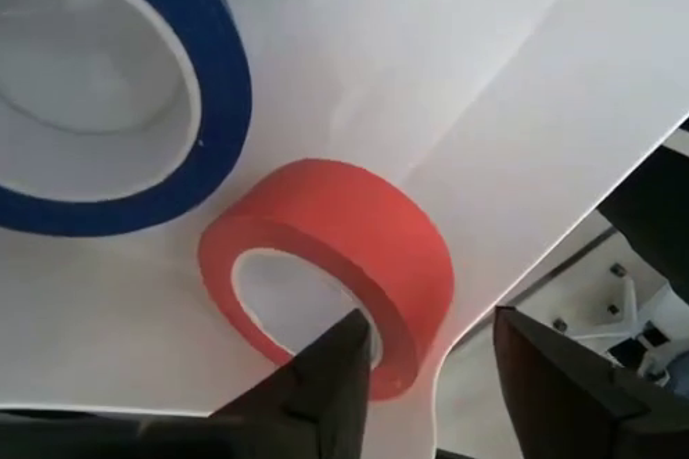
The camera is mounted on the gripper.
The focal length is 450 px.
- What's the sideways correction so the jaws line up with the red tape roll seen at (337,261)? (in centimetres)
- left 2.0 cm
